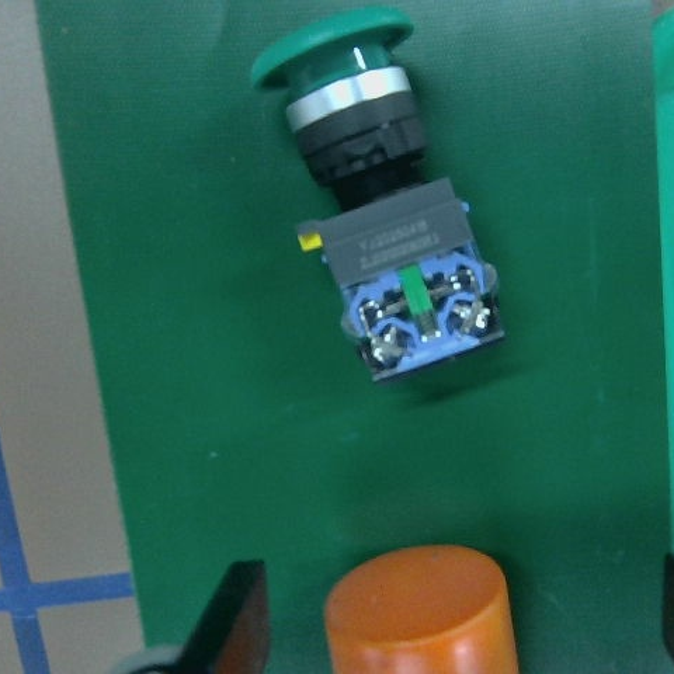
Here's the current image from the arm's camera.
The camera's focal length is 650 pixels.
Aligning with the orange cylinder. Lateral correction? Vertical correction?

Aiming the tool tip at the orange cylinder without moving forward requires 1.1 cm left and 0.4 cm down.

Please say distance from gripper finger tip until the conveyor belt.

Measured at the fingertips, my distance to the conveyor belt is 7.6 cm.

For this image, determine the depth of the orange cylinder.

From the viewpoint of this photo, the orange cylinder is 15.7 cm away.

